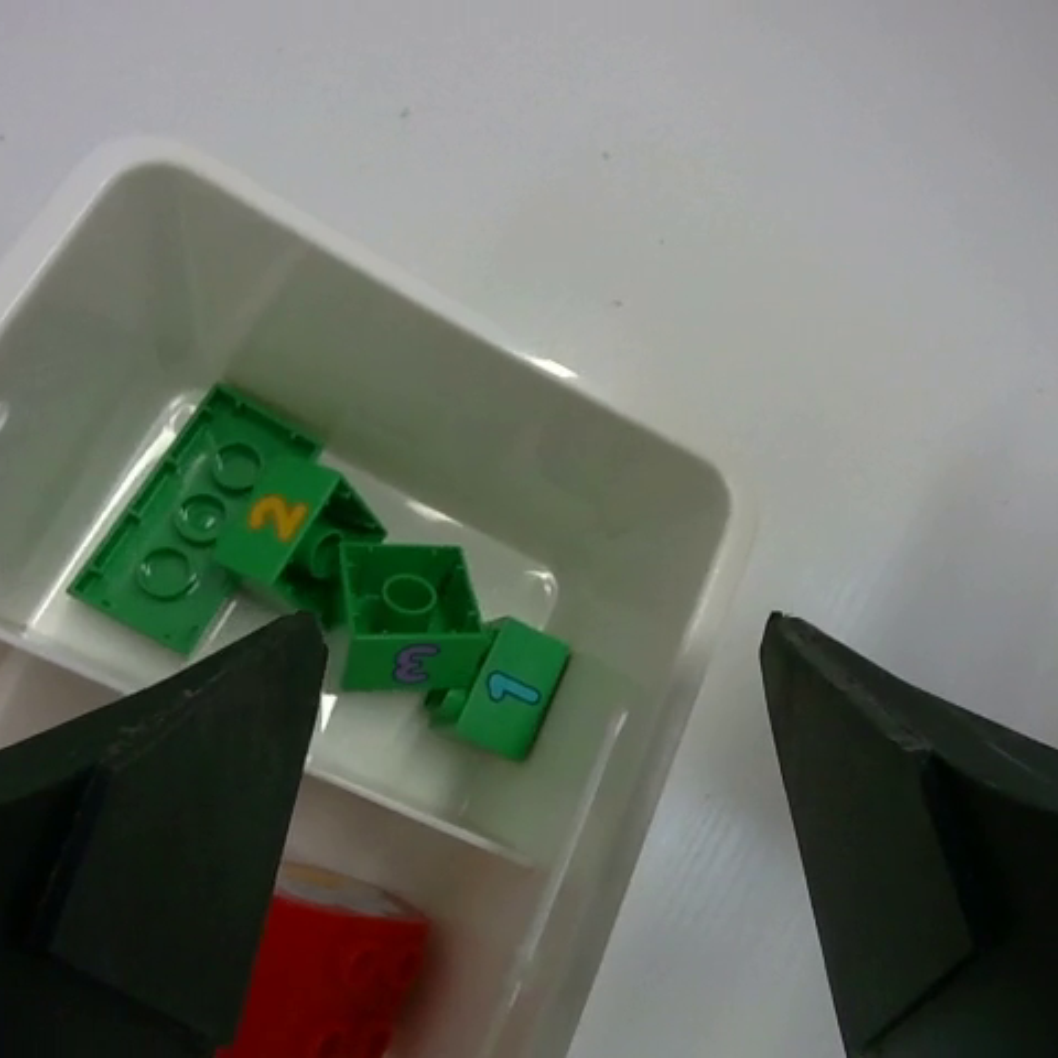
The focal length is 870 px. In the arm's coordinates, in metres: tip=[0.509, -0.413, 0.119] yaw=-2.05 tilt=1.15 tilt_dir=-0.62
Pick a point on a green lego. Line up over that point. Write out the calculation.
Green lego: at (155, 574)
Spot straight below the gripper: (470, 671)
Error right in the picture ≈ -0.074 m
Error up in the picture ≈ 0.023 m
Picture right, in the arm's axes = (cos(yaw), sin(yaw)) = (cos(-2.05), sin(-2.05)) = (-0.461, -0.887)
Picture up, in the arm's axes = (-sin(yaw), cos(yaw)) = (0.887, -0.461)
Move = error right × picture right + error up × picture up = -0.074 × (-0.461, -0.887) + 0.023 × (0.887, -0.461) = (0.055, 0.055) m
New position = tip + move = (0.509, -0.413) + (0.055, 0.055) = (0.564, -0.358) m
Distance to move = √(0.055² + 0.055²) = 0.078 m
Already lined up (within 0.02 m)? 0.078 ≥ 0.02, so no
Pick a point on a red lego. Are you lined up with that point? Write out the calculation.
Red lego: at (340, 957)
Spot straight below the gripper: (470, 671)
Error right in the picture ≈ -0.028 m
Error up in the picture ≈ -0.059 m
Picture right, in the arm's axes = (cos(yaw), sin(yaw)) = (cos(-2.05), sin(-2.05)) = (-0.461, -0.887)
Picture up, in the arm's axes = (-sin(yaw), cos(yaw)) = (0.887, -0.461)
Move = error right × picture right + error up × picture up = -0.028 × (-0.461, -0.887) + (-0.059) × (0.887, -0.461) = (-0.039, 0.052) m
New position = tip + move = (0.509, -0.413) + (-0.039, 0.052) = (0.470, -0.361) m
Distance to move = √((-0.039)² + 0.052²) = 0.065 m
Lined up (within 0.02 m)? 0.065 ≥ 0.02, so no
